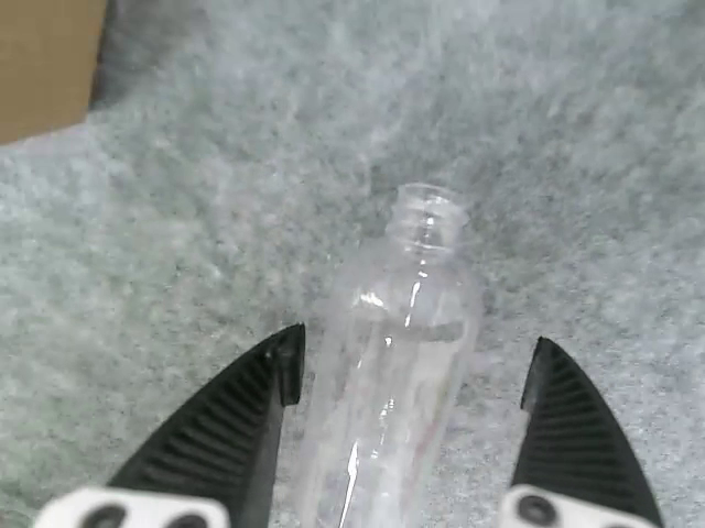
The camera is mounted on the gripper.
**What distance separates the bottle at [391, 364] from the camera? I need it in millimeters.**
Roughly 155 mm

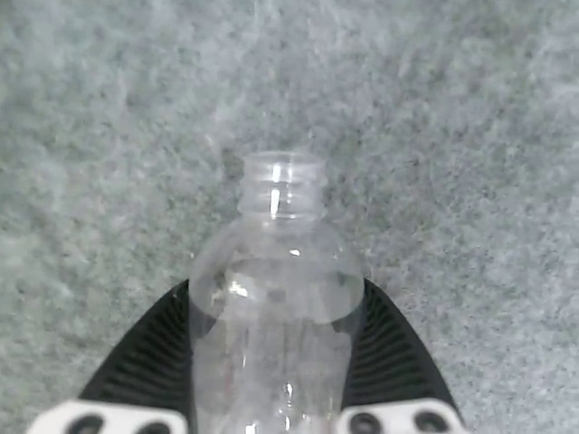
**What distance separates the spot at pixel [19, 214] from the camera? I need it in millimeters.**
Roughly 109 mm

